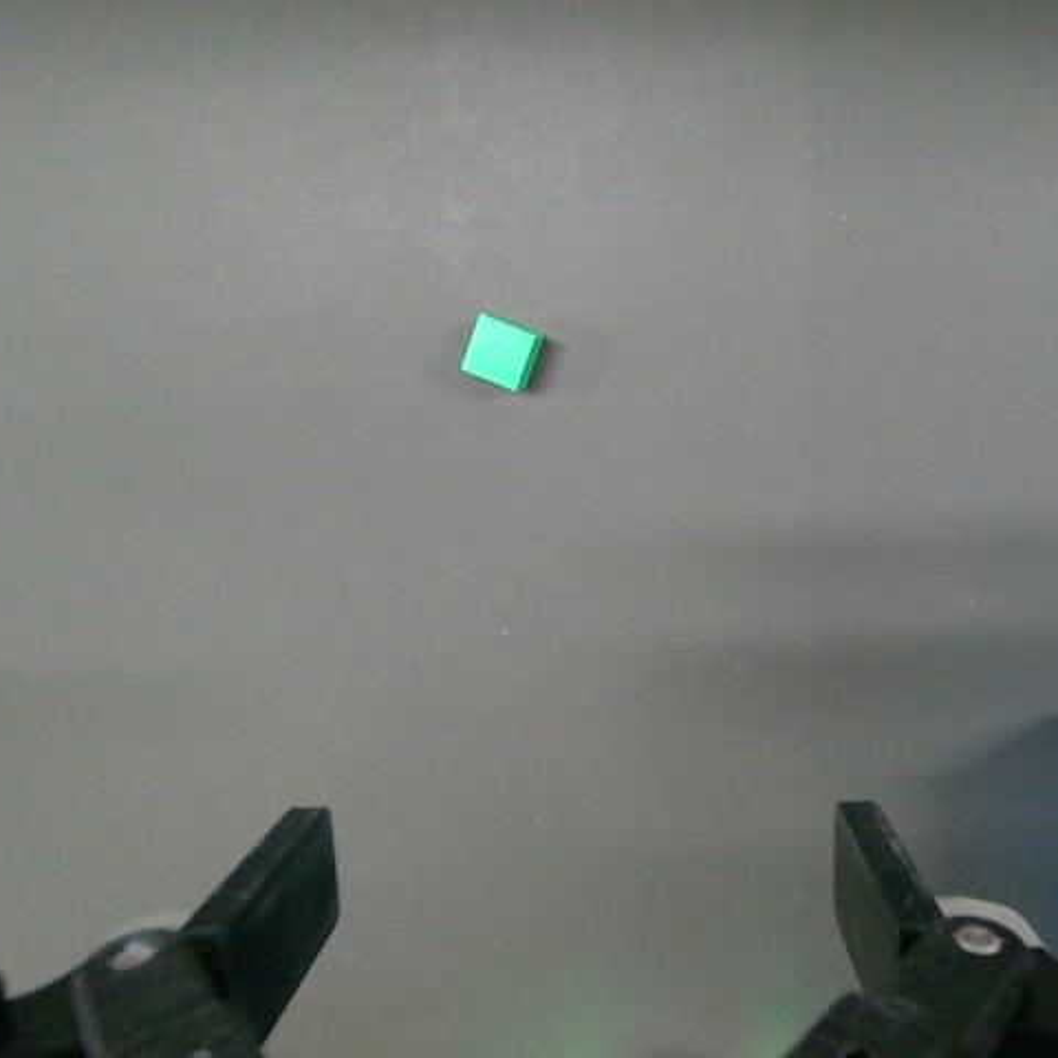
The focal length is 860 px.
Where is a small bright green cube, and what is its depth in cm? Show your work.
Pixel: (505, 351)
Edges: (469, 341), (533, 365)
Size in pixels = √((533 − 469)² + (365 − 341)²) = 68 px
Actual size ≈ 4.0 cm
Depth = focal length × actual size / size in pixels = 860 × 4.0 / 68 = 50.6 cm
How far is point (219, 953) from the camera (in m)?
0.114
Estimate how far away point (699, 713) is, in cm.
58.2
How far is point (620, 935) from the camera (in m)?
0.626
